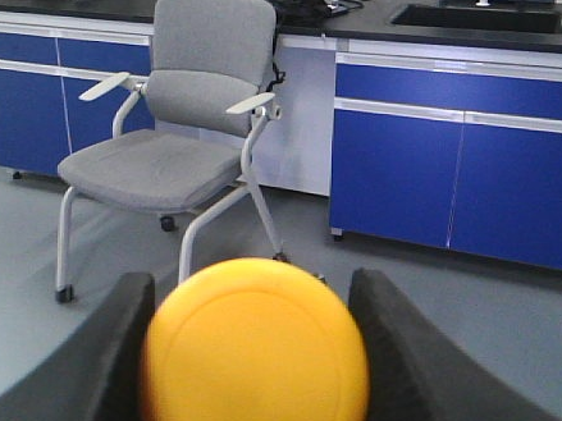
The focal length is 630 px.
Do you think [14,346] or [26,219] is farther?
[26,219]

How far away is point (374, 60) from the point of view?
6.227 ft

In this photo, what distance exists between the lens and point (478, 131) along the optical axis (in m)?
1.90

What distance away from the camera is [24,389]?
3.13 inches

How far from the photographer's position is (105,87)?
6.281ft

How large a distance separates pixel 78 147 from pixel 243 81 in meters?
0.89

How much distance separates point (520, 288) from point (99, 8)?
1709mm

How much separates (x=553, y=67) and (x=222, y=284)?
1858 mm

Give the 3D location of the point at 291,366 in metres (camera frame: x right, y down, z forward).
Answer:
(0.002, 0.024, 0.102)

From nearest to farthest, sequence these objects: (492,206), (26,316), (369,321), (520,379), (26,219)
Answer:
(369,321)
(520,379)
(26,316)
(492,206)
(26,219)

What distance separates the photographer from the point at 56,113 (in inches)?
94.93

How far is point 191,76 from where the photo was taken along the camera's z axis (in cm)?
196.9

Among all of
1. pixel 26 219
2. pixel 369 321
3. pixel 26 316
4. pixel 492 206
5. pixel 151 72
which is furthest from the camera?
pixel 26 219

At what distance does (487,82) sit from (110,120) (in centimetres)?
133.1

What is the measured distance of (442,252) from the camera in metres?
2.23

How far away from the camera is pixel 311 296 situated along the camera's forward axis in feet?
0.34

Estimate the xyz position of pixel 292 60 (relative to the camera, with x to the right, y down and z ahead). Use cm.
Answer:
(4.3, -54.2, 226.3)

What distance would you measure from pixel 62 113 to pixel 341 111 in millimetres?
1112

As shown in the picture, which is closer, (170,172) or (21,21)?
(170,172)

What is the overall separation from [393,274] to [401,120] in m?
0.51

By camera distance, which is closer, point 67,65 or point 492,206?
point 492,206

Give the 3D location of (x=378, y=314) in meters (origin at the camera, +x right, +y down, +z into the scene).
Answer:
(0.015, 0.016, 0.101)

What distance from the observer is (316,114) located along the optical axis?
2341 millimetres
